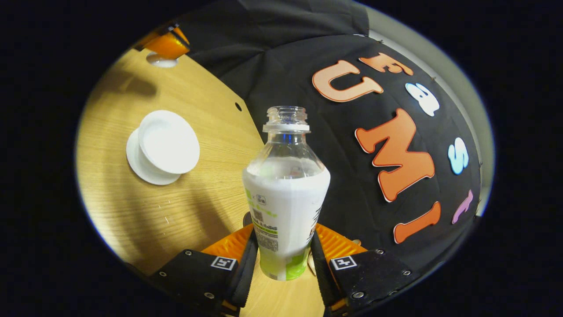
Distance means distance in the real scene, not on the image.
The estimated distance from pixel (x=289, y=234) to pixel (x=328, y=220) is 49.3 cm.
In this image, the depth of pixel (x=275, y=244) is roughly 8.9 cm.
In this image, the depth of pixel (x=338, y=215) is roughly 48.0 cm.
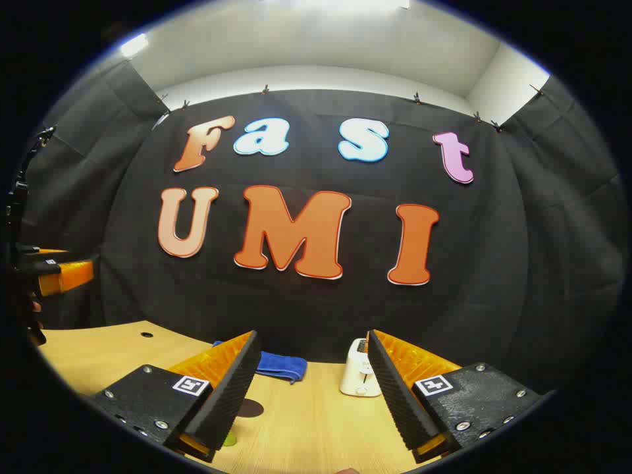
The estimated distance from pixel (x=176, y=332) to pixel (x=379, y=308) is 76.5 cm.
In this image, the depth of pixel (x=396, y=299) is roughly 57.4 cm.
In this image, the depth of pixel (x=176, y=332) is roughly 61.5 cm.
